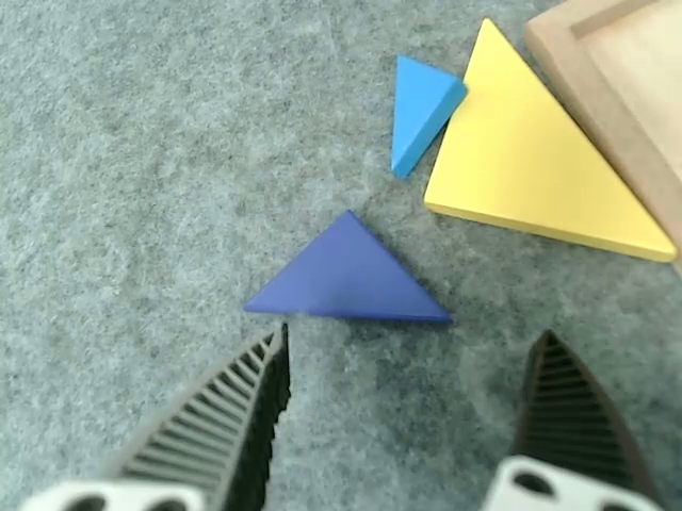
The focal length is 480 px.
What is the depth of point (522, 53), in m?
0.16
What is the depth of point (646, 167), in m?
0.14
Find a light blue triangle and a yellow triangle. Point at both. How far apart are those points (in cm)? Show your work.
Light blue triangle: pixel (420, 105), depth ≈ 15.8 cm
Yellow triangle: pixel (532, 169), depth ≈ 14.4 cm
Gap across the image ≈ 3.9 cm
Depth gap = 15.8 - 14.4 = 1.4 cm
Straight-line distance = sqrt(gap across the image^2 + depth gap^2) = sqrt(3.9^2 + 1.4^2) = 4.1 cm
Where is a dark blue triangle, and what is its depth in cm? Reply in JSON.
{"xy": [347, 279], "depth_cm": 14.8}
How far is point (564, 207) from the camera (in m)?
0.14
